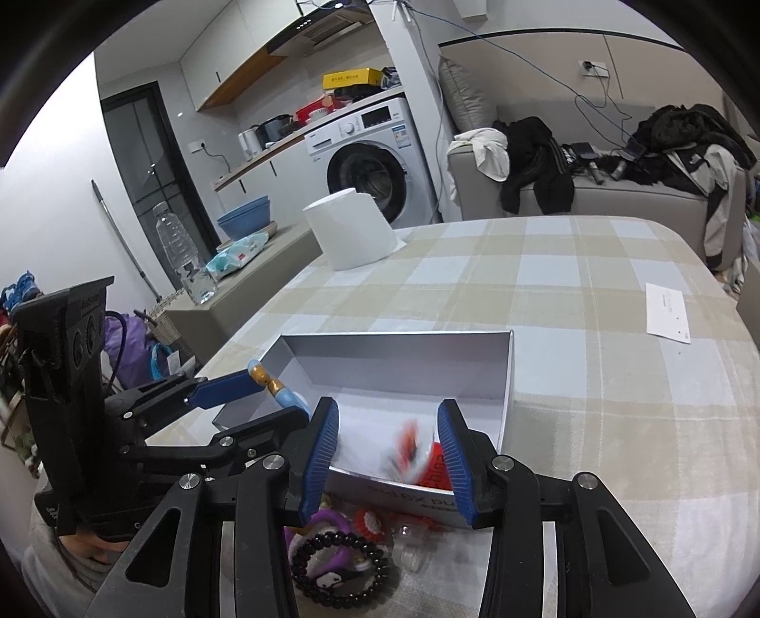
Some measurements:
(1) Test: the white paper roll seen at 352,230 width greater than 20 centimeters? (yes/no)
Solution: no
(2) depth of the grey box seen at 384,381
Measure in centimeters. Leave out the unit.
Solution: 22.4
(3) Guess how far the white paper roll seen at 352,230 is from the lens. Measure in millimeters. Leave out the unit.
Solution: 446
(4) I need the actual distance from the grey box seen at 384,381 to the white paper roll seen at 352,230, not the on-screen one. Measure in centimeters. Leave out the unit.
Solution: 30.2
